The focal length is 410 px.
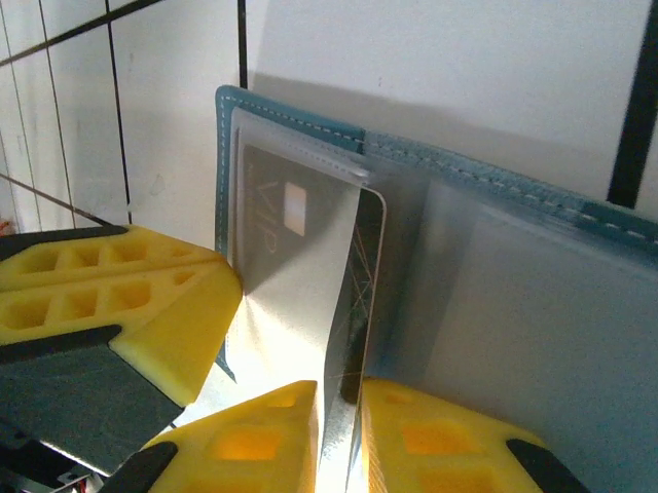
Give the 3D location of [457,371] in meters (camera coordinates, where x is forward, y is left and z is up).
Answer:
(0.087, -0.027, -0.026)

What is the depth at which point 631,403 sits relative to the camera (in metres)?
0.063

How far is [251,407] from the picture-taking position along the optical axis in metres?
0.076

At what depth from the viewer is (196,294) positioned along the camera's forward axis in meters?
0.111

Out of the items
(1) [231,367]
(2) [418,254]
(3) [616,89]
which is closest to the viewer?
(3) [616,89]

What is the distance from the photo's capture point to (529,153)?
0.233 ft

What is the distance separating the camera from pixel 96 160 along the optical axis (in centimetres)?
22.1

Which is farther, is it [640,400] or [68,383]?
[68,383]

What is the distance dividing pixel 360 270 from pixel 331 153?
0.026m

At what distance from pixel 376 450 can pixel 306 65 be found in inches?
3.50

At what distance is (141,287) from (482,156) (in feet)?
0.301

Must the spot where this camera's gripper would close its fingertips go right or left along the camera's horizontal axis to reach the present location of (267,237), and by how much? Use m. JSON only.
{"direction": "left", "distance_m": 0.019}

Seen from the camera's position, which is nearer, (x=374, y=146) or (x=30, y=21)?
(x=374, y=146)

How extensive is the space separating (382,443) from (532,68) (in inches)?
2.62

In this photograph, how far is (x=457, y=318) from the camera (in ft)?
0.276

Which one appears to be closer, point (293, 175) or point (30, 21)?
point (293, 175)

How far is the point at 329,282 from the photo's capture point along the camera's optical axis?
9.7cm

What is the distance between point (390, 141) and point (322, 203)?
0.020m

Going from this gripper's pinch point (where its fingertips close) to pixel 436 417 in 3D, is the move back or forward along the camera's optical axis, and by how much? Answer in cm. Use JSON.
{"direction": "back", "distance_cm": 2.2}

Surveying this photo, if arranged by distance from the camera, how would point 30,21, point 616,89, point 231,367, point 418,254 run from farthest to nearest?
point 30,21 → point 231,367 → point 418,254 → point 616,89

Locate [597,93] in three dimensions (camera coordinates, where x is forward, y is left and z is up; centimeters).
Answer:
(6.3, -4.2, 2.4)

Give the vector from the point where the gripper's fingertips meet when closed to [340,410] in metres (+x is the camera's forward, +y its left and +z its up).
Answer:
(0.004, -0.001, -0.004)

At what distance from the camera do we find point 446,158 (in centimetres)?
8.0

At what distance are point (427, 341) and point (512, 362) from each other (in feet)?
0.061

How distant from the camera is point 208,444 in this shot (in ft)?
0.212

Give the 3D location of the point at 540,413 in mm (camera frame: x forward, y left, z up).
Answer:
(76, -40, -31)

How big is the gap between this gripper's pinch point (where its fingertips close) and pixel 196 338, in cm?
4.4
